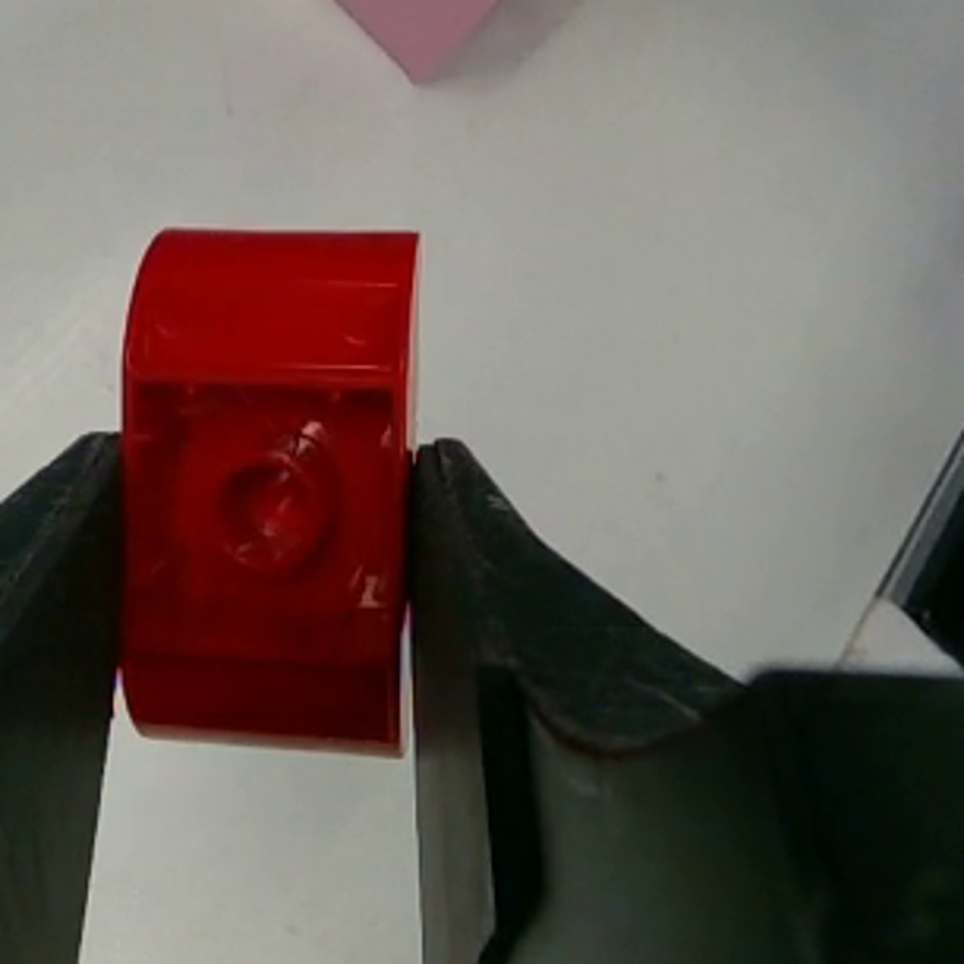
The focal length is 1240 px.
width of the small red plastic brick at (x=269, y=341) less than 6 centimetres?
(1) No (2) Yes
(2)
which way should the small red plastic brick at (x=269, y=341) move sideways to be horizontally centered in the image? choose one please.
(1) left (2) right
(2)
